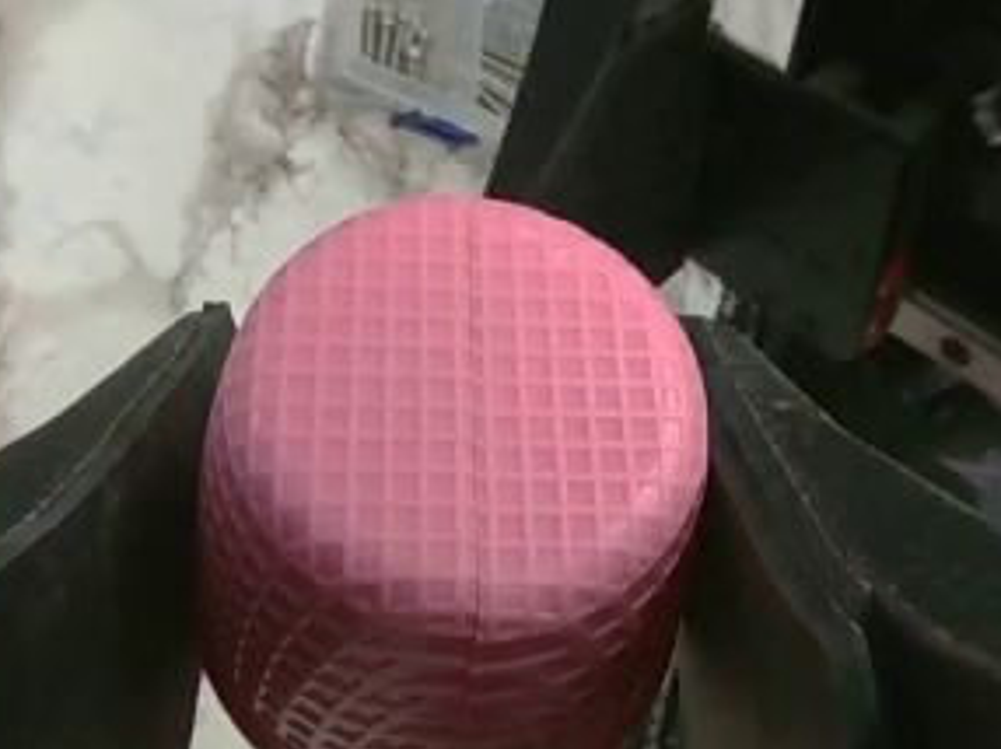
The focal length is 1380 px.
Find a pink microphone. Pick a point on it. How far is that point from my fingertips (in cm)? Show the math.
Where the fingertips would meet: at (461, 354), depth ≈ 14.9 cm
Pink microphone: at (453, 481), depth ≈ 10.6 cm
Ahead = object depth - fingertip depth = 10.6 - 14.9 = -4.3 cm
Right of the fingertips ≈ 0.1 cm
Down from the fingertips ≈ 0.4 cm
Straight-line distance = sqrt(ahead^2 + right^2 + down^2) = sqrt((-4.3)^2 + 0.1^2 + 0.4^2) = 4.3 cm
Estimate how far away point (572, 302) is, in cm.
11.8
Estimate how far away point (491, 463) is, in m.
0.107
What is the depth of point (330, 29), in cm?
53.1
